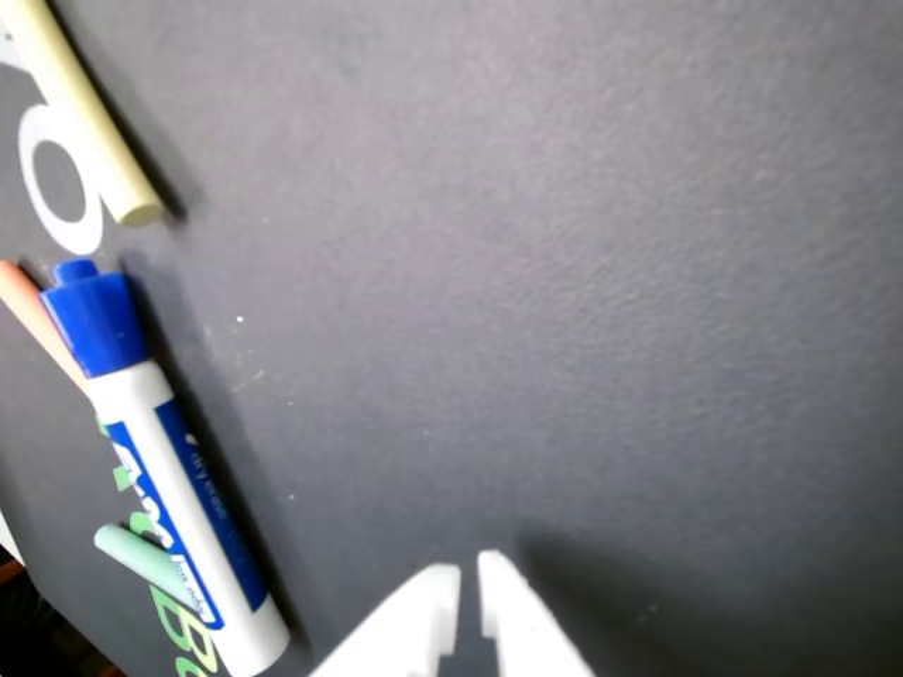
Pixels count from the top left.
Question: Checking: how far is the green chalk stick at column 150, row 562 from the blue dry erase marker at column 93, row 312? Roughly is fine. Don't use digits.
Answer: ten centimetres

